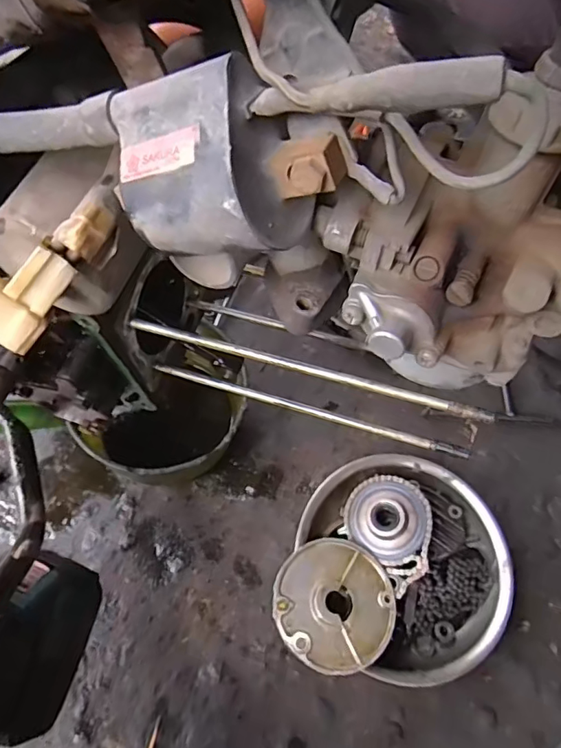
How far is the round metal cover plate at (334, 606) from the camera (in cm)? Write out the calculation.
Opposite edges: (332, 537), (332, 676)
True size ≈ 12.9 cm
Size in the image = 676 − 537 = 139 px
Focal length ≈ 520 px
Distance from the camera = focal length × true size ÷ size in the image = 520 × 12.9 ÷ 139 = 48.3 cm
